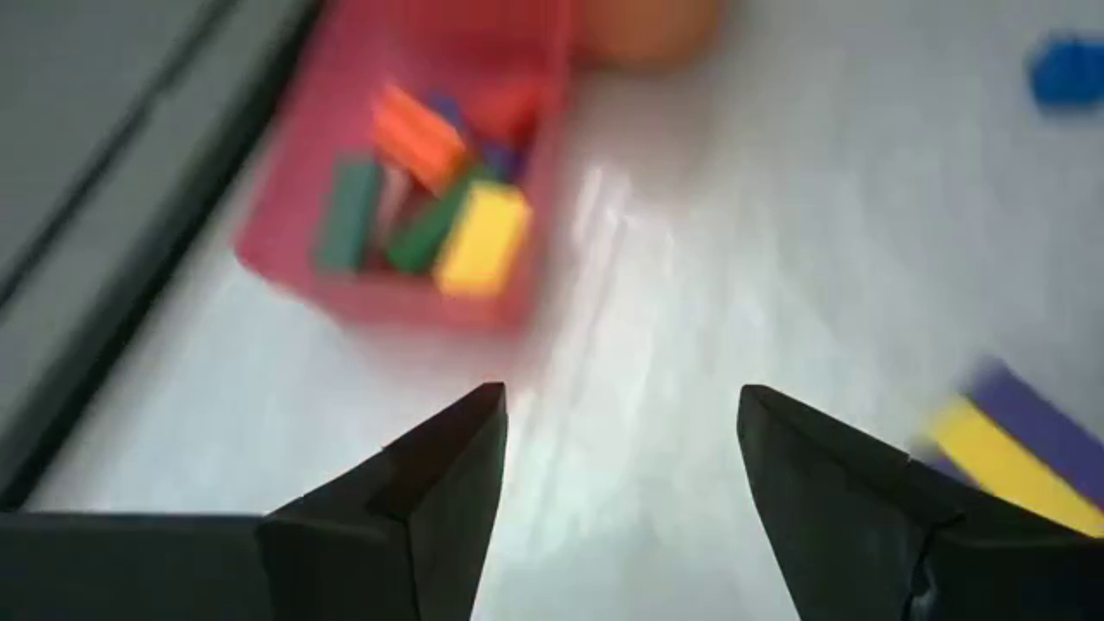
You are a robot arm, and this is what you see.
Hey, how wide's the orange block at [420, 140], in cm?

3 cm.

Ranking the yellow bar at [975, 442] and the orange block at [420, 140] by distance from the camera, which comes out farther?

The orange block.

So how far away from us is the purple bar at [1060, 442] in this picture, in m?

0.23 m.

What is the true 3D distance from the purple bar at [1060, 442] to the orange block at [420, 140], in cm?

32 cm.

